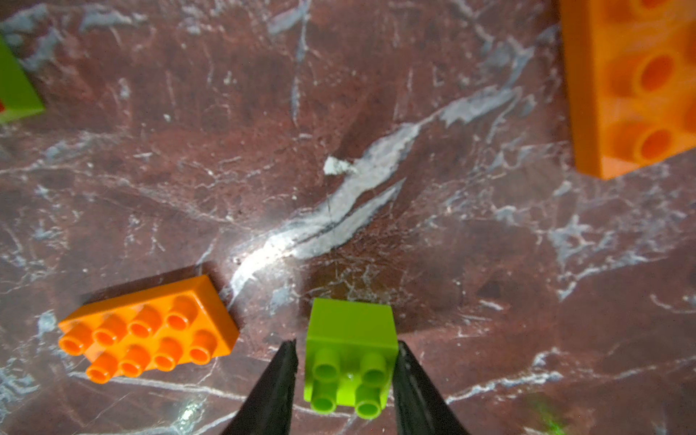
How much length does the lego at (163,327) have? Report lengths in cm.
6.4 cm
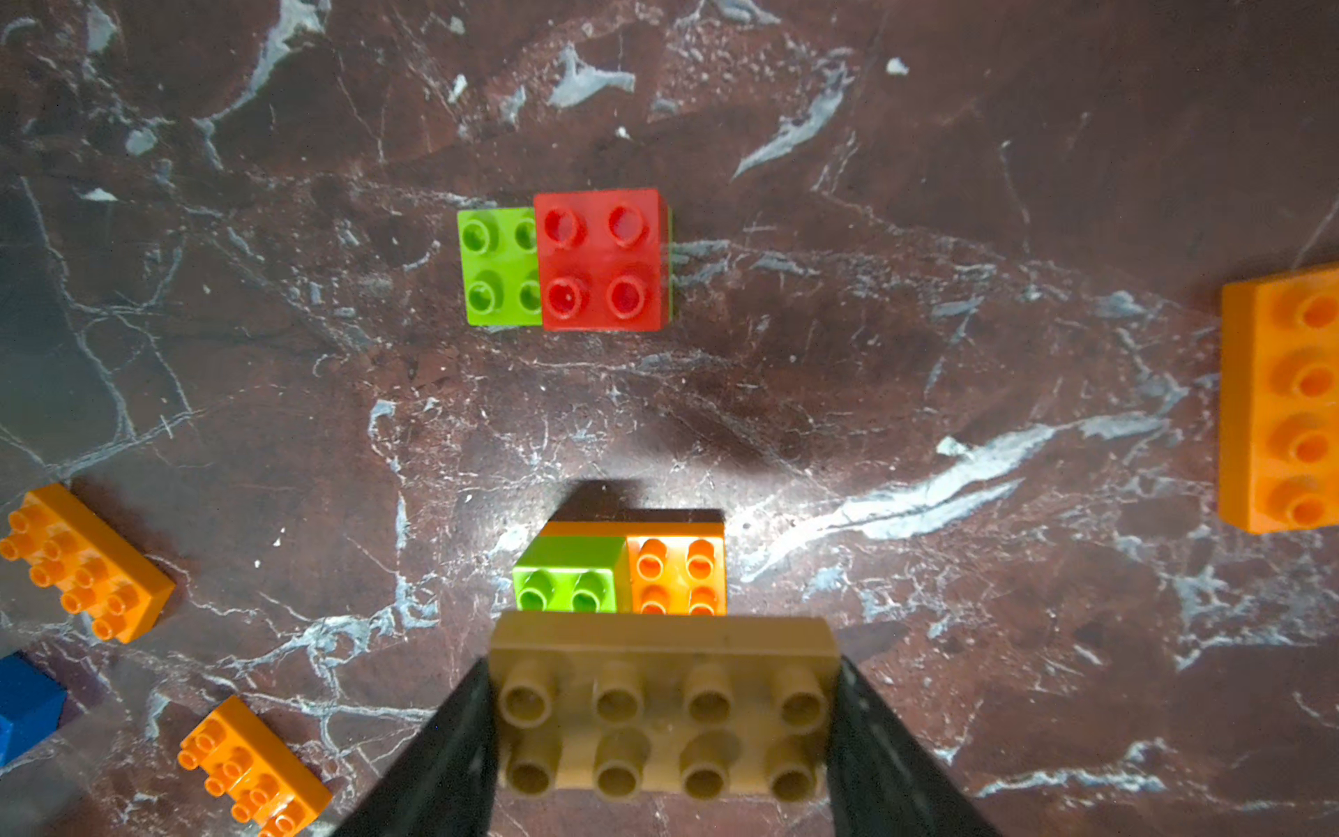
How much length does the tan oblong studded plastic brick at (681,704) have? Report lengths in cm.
5.9 cm
